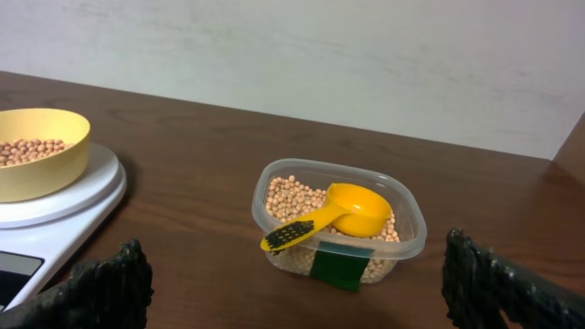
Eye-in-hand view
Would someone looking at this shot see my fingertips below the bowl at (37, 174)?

Yes.

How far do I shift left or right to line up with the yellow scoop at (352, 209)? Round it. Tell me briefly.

Maybe 6 cm right.

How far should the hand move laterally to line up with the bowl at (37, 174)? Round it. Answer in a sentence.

My estimate is 22 cm left.

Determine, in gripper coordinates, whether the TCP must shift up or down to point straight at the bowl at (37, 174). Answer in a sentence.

The gripper should go down.

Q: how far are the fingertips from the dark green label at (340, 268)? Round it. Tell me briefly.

Roughly 19 cm.

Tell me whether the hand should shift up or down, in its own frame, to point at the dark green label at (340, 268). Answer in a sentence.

You'd move down.

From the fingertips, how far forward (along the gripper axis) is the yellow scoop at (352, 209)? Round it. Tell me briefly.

Looks like 17 cm.

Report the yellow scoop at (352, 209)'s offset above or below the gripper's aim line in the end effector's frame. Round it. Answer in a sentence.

The gripper should go 9 cm down.

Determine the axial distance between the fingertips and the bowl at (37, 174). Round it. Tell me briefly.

Estimated 15 cm.

